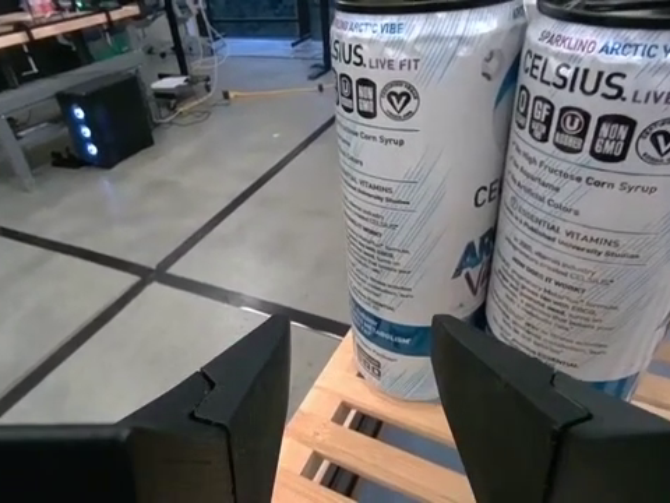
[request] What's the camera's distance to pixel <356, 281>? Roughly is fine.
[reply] Approximately 7 in.
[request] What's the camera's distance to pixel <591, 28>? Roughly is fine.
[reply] Approximately 4 in.
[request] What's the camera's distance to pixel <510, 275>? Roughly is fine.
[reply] Approximately 6 in.
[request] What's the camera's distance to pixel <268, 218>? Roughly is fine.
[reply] Approximately 85 in.
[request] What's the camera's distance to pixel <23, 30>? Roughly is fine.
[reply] Approximately 94 in.
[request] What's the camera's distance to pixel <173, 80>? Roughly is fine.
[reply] Approximately 140 in.
